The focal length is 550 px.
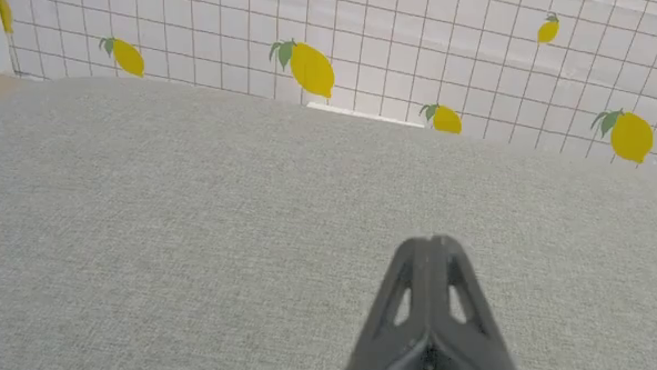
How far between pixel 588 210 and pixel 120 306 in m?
0.300

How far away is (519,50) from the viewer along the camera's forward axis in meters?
0.886

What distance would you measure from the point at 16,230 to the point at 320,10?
713 millimetres

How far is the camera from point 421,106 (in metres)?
0.974

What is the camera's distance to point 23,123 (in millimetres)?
421

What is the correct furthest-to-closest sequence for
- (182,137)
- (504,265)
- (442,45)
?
1. (442,45)
2. (182,137)
3. (504,265)

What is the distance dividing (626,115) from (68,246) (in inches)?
35.56

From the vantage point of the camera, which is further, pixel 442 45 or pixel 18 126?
pixel 442 45

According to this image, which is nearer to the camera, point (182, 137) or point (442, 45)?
point (182, 137)

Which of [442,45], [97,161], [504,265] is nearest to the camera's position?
[504,265]

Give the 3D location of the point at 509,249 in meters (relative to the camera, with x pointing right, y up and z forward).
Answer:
(0.109, -0.038, 0.312)

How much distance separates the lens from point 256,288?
27.5 centimetres

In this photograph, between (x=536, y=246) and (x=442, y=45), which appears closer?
(x=536, y=246)

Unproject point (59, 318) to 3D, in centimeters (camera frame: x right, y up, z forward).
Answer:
(-12.0, -6.0, 25.7)

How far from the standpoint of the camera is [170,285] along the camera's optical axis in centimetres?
27.6

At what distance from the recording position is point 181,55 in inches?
40.48

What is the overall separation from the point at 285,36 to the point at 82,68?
0.397 meters

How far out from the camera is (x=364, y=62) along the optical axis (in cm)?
95.7

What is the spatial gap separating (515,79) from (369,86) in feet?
0.847

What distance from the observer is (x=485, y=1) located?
86.3cm

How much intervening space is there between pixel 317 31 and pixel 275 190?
655 mm

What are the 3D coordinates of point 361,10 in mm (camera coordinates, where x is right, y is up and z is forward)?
(57, 289, 913)

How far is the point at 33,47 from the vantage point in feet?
3.552
